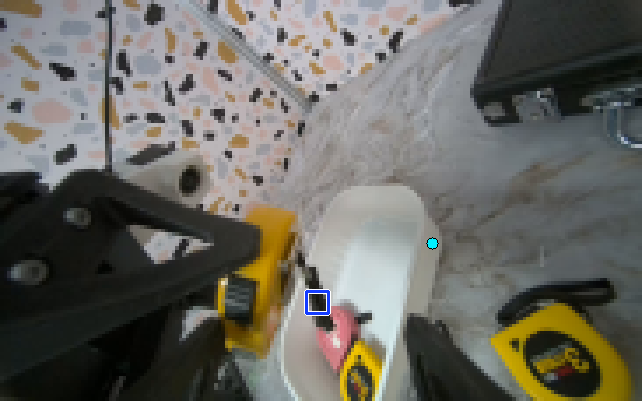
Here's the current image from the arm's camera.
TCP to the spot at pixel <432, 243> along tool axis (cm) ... 12.3
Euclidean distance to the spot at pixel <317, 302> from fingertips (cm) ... 5.6
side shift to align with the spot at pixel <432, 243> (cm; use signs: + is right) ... +11.6
